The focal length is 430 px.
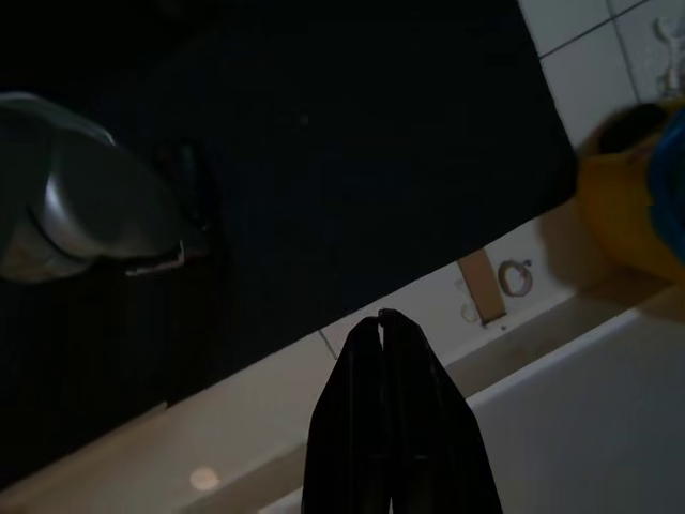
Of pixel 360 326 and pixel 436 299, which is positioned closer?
pixel 360 326

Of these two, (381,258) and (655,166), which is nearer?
(655,166)

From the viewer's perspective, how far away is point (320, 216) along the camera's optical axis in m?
0.604

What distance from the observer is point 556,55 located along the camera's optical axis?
0.604 meters

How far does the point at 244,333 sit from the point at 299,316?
84mm

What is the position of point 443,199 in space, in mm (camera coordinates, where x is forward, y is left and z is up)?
(617, -147, 71)

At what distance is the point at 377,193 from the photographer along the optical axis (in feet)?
1.987

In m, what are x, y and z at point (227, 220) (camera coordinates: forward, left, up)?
(0.595, 0.159, 0.040)

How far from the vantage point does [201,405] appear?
64.4 cm

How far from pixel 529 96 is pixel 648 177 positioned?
21.8 centimetres

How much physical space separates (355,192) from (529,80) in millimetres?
294

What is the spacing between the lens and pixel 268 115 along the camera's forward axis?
1.887 ft

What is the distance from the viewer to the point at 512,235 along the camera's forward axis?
637 mm

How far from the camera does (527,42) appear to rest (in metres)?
0.598

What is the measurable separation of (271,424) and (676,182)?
1.990 feet

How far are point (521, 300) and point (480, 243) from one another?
4.55 inches

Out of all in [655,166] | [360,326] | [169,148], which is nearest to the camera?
[360,326]

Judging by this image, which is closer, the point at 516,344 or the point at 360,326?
the point at 360,326

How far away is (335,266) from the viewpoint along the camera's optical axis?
620 millimetres

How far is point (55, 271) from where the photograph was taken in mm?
261

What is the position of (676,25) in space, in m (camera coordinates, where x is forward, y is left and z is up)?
(0.602, -0.473, 0.314)

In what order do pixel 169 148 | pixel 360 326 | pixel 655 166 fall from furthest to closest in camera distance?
pixel 169 148, pixel 655 166, pixel 360 326

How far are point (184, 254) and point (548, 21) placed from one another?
1.898ft
